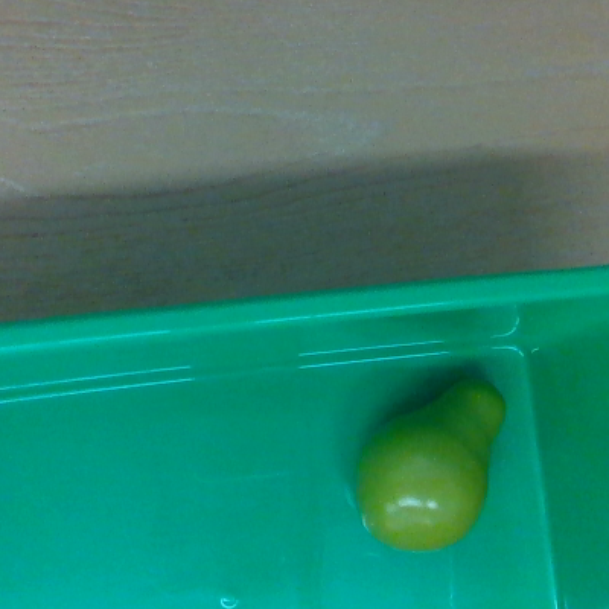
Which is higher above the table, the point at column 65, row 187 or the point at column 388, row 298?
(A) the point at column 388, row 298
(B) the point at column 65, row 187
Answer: (A) the point at column 388, row 298
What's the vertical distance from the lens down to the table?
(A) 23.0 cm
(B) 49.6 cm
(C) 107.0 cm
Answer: (B) 49.6 cm
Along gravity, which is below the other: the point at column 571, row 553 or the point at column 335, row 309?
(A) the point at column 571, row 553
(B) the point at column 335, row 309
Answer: (A) the point at column 571, row 553
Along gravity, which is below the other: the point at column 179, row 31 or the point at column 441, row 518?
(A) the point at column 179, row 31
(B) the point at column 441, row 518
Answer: (A) the point at column 179, row 31
